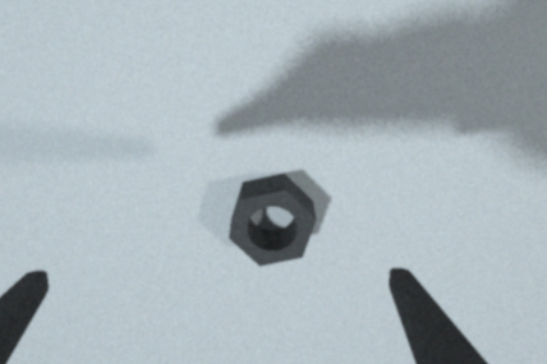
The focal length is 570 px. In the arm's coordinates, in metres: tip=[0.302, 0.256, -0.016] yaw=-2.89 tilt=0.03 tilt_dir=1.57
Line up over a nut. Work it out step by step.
Nut: at (278, 239)
Spot straight below the gripper: (236, 148)
Offset right in the image ≈ 0.014 m
Offset up in the image ≈ -0.030 m
Image right, in the arm's axes = (cos(yaw), sin(yaw)) = (cos(-2.89), sin(-2.89)) = (-0.969, -0.249)
Image up, in the arm's axes = (-sin(yaw), cos(yaw)) = (0.249, -0.969)
Move = offset right × image right + offset up × image up = 0.014 × (-0.969, -0.249) + (-0.030) × (0.249, -0.969) = (-0.021, 0.026) m
Target = tip + move = (0.302, 0.256) + (-0.021, 0.026) = (0.281, 0.282) m
Length of the move = √((-0.021)² + 0.026²) = 0.033 m
Lined up before the move (within 0.02 m)? 0.033 ≥ 0.02, so no
